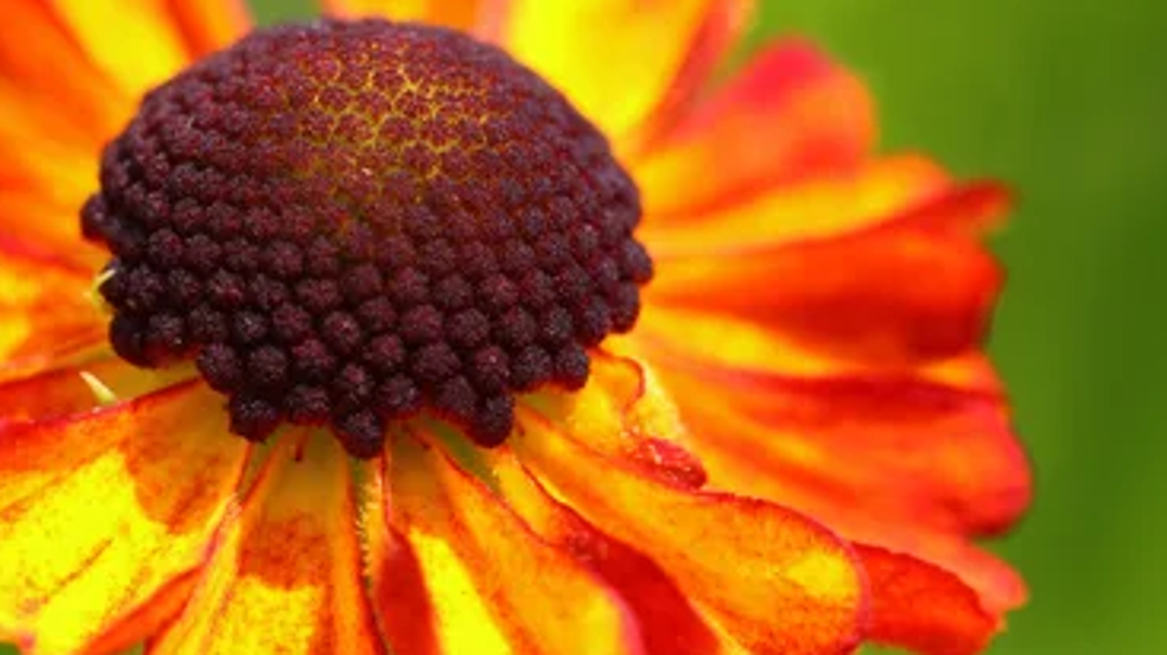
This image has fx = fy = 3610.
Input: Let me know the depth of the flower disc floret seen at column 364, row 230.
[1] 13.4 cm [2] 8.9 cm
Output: 1
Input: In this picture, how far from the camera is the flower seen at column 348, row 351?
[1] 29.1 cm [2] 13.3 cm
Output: 2
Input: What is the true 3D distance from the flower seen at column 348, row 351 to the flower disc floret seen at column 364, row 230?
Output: 0.5 cm
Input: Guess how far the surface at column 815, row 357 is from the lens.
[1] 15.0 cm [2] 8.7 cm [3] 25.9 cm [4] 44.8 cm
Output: 1
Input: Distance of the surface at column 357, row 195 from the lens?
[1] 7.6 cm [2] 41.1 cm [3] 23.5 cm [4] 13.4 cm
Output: 4
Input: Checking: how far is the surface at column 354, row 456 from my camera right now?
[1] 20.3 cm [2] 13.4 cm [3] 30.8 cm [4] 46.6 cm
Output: 2
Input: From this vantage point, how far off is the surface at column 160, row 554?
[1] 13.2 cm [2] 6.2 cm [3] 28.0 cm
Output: 1
